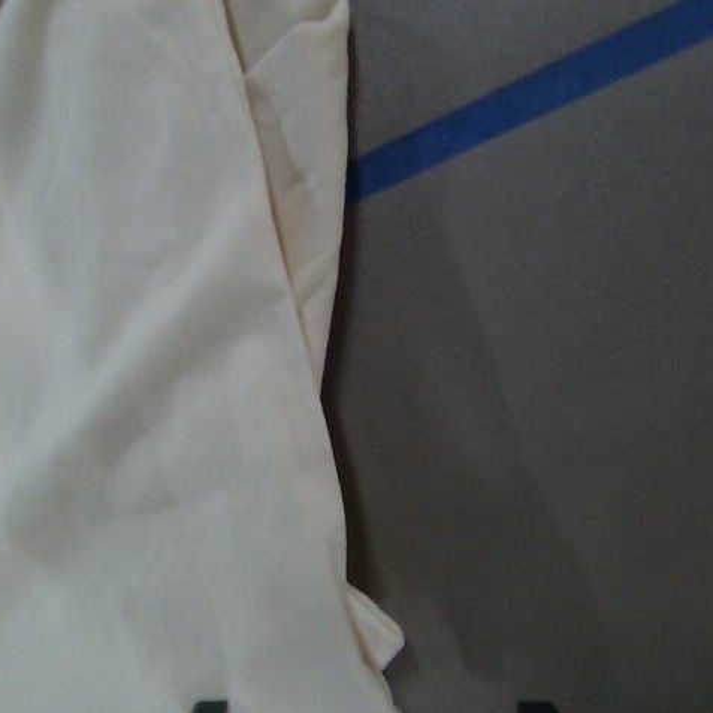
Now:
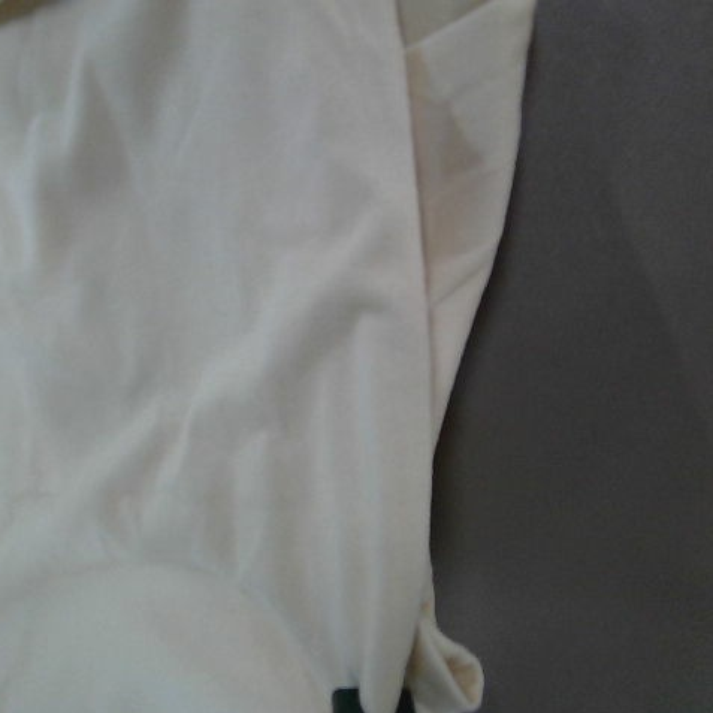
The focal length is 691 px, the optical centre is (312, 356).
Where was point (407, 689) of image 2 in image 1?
out of view
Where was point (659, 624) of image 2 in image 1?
out of view
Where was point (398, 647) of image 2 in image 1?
out of view
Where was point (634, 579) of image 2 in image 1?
out of view
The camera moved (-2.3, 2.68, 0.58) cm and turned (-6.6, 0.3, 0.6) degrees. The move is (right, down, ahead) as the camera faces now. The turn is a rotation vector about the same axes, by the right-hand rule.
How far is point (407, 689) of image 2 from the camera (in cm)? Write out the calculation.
In image 1: out of view, so can't triangulate
Estimated depth ≈ 15.4 cm
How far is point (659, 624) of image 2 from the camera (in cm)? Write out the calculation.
In image 1: out of view, so can't triangulate
Estimated depth ≈ 17.7 cm
